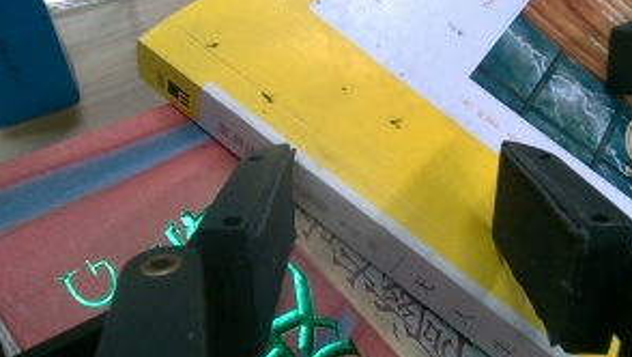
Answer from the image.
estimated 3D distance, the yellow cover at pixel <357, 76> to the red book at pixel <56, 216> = 0.069 meters
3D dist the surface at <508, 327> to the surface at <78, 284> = 0.080 meters
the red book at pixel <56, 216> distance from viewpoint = 0.097 meters
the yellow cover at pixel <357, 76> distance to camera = 0.105 meters
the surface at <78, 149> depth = 0.106 meters
